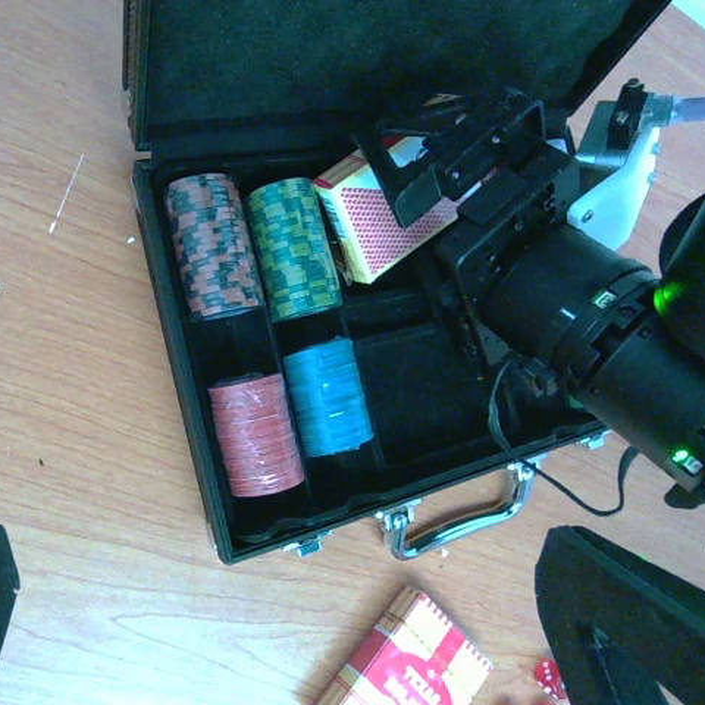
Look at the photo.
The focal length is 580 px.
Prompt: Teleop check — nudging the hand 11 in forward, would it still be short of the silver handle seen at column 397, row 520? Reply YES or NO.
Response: NO

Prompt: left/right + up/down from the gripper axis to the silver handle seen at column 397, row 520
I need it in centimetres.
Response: 6.7 cm to the right and 14.2 cm down

